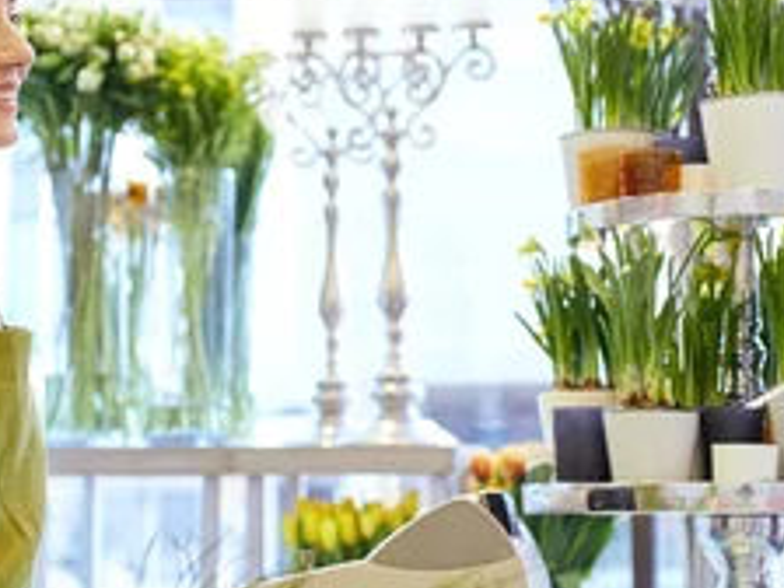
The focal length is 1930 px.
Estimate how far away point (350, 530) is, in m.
3.527
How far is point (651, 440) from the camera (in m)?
2.129
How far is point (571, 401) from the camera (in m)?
2.240
